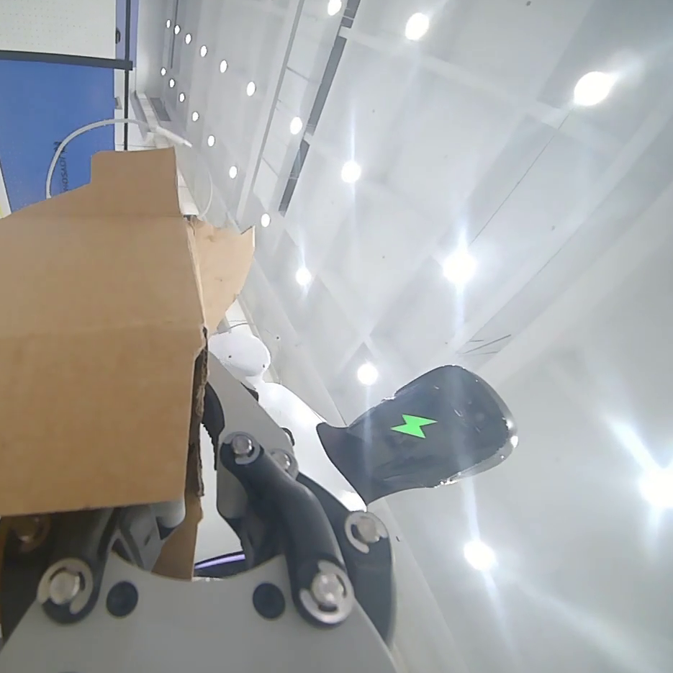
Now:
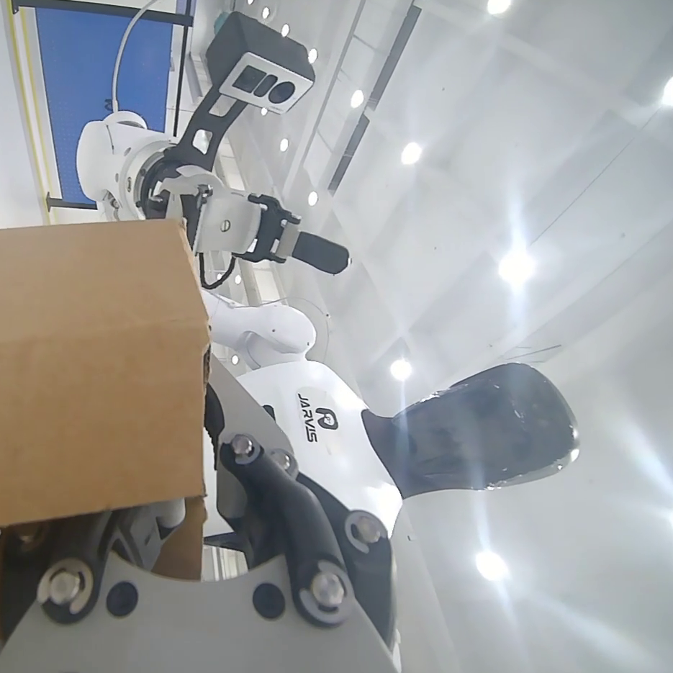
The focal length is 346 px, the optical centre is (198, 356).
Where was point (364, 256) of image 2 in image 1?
[320, 270]
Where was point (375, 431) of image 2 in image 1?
[331, 443]
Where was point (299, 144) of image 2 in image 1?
[247, 170]
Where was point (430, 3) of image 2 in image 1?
[353, 33]
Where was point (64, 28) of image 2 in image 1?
[9, 77]
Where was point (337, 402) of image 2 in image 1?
[294, 420]
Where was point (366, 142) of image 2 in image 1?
[308, 164]
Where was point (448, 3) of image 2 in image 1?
[370, 31]
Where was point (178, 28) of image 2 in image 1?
[119, 72]
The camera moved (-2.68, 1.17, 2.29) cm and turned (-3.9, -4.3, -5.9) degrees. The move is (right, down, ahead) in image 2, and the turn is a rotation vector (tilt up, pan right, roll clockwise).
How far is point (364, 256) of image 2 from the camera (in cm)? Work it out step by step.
In image 1: (320, 270)
Lens distortion: small
Corrected for the turn = (320, 270) rotated by (3.9, 4.3, 5.9) degrees = (363, 257)
Parallax in x = 363 - 364 = -1 px, too small to triangulate
Depth by eye ≈ 499.8 cm
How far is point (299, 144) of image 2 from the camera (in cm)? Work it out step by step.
In image 1: (247, 170)
Lens distortion: small
Corrected for the turn = (247, 170) rotated by (3.9, 4.3, 5.9) degrees = (298, 143)
Parallax in x = 298 - 299 = -1 px, too small to triangulate
Depth by eye ≈ 583.7 cm
